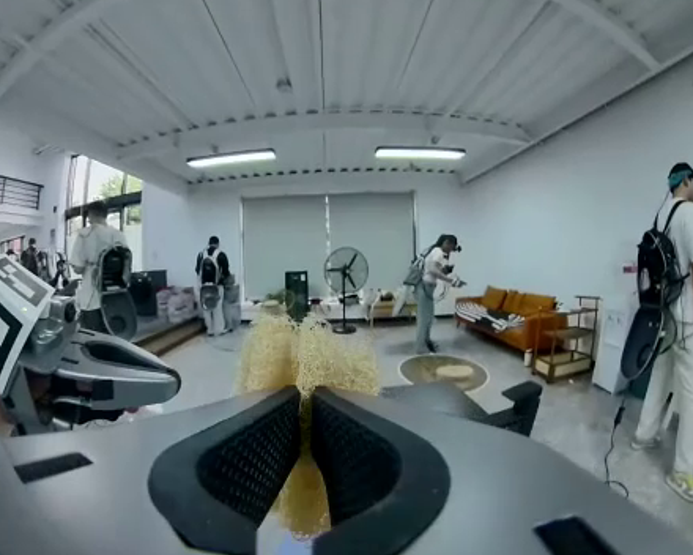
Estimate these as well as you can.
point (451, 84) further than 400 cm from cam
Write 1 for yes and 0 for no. 0
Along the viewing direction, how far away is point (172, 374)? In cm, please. about 18.0 cm
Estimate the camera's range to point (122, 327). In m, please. about 1.442 m
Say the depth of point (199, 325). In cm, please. about 352.7 cm
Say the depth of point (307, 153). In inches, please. about 133.7 in
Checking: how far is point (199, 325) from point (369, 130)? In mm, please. about 3902 mm
